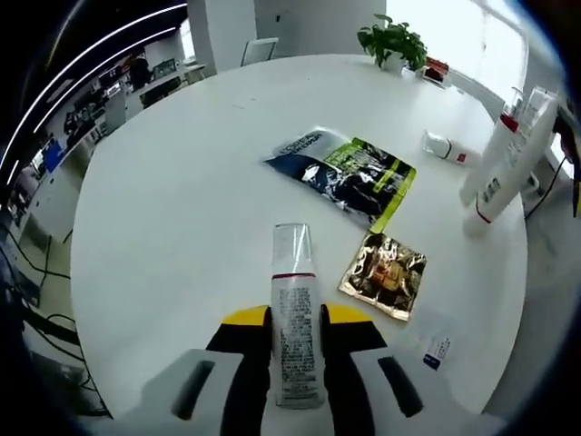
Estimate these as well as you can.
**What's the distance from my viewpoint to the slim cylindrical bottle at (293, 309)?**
about 10.0 centimeters

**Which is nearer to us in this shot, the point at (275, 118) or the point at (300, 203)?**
the point at (300, 203)

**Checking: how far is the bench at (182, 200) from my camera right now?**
about 19.2 centimeters

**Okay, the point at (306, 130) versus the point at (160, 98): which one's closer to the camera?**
the point at (306, 130)

